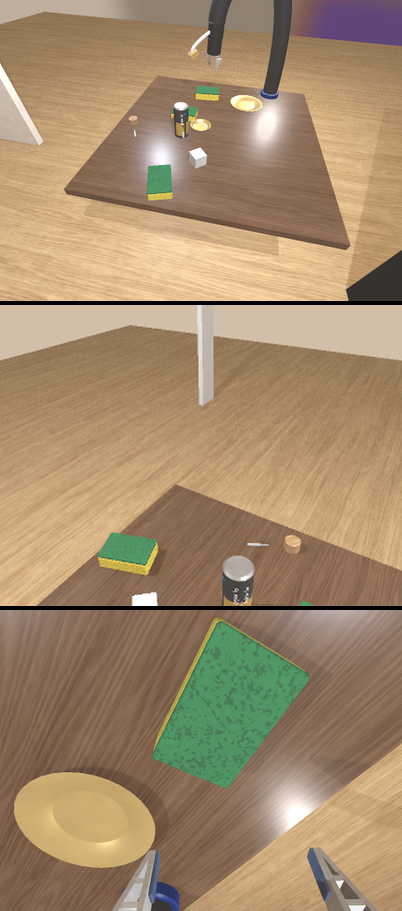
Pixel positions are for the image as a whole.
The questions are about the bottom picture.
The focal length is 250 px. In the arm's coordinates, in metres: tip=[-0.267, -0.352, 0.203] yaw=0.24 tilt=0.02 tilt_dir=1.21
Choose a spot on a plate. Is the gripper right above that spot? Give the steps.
Plate: pixel (84, 819)
Spot straight below the gripper: (218, 738)
Gap right in the image ≈ -0.152 m
Gap up in the image ≈ -0.118 m
Image right, in the arm's axes = (cos(yaw), sin(yaw)) = (cos(0.24), sin(0.24)) = (0.971, 0.238)
Image up, in the arm's axes = (-sin(yaw), cos(yaw)) = (-0.238, 0.971)
Move = gap right * image right + gap up * image up = -0.152 * (0.971, 0.238) + (-0.118) * (-0.238, 0.971) = (-0.120, -0.151) m
New position = tip + move = (-0.267, -0.352) + (-0.120, -0.151) = (-0.387, -0.503) m
Distance to move = sqrt((-0.120)^2 + (-0.151)^2) = 0.193 m
Lined up (within 0.02 m)? 0.193 >= 0.02, so no
